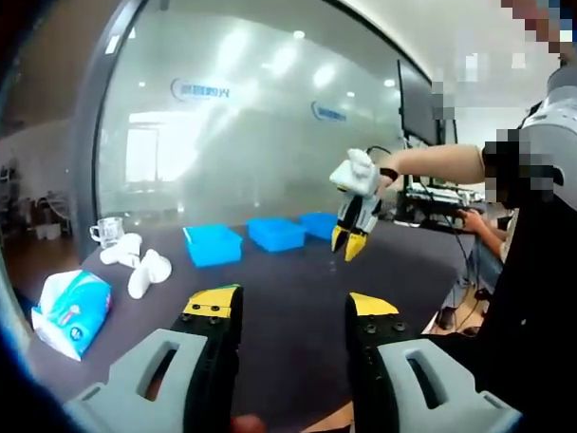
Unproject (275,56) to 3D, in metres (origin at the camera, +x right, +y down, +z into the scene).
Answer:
(-0.068, -0.731, 0.711)

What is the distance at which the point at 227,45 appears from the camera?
0.589 meters

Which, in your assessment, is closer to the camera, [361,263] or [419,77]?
[361,263]

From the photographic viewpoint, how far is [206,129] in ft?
2.144

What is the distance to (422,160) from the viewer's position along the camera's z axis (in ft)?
1.010

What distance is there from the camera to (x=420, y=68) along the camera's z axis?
144.2 centimetres

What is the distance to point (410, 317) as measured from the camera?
226 mm

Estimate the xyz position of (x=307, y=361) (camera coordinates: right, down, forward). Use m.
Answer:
(0.018, 0.158, 0.177)

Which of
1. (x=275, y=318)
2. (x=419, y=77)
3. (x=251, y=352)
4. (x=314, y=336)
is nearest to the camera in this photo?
(x=251, y=352)

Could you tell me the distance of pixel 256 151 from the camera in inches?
30.67

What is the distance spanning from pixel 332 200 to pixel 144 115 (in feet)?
3.147

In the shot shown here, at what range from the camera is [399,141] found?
1.327 meters

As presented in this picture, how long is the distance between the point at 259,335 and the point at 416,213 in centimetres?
89.8

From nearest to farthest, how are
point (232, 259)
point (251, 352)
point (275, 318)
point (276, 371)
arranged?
point (276, 371), point (251, 352), point (275, 318), point (232, 259)

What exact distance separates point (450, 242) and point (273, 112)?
85.5cm

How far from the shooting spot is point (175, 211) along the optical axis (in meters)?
0.656

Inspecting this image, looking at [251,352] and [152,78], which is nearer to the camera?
[251,352]

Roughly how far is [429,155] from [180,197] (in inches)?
29.54

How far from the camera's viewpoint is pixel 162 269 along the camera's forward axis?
0.321 metres

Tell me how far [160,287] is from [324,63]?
118.2 cm

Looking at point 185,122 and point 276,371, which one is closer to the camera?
point 276,371

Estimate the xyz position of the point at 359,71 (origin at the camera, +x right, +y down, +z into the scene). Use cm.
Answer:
(44.9, -92.8, 99.2)

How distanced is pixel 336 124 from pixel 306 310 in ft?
3.146
